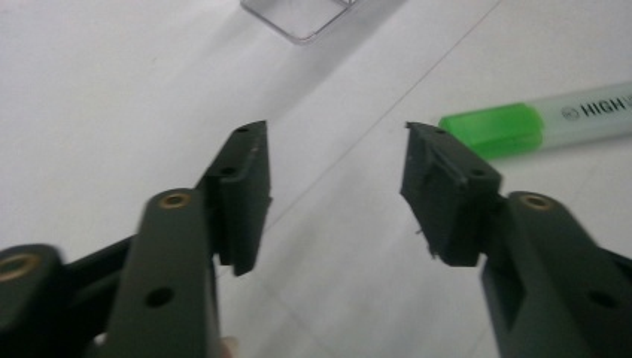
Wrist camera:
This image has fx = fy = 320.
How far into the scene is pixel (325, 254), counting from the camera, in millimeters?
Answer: The depth is 141 millimeters.
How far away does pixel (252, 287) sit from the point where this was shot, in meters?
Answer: I'd say 0.137 meters.
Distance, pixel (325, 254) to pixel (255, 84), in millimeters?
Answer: Estimated: 101 millimeters.
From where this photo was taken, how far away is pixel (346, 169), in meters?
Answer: Somewhere near 0.157 meters.
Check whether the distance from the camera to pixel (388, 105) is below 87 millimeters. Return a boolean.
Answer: False
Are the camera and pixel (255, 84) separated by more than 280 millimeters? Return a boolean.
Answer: False
